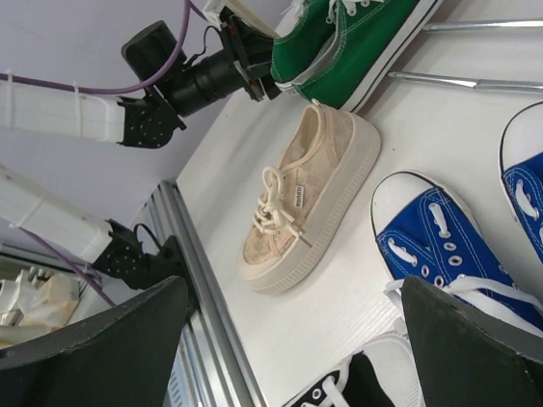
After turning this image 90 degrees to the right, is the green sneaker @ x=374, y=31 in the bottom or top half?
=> bottom
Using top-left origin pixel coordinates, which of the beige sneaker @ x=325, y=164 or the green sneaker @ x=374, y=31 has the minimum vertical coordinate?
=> the green sneaker
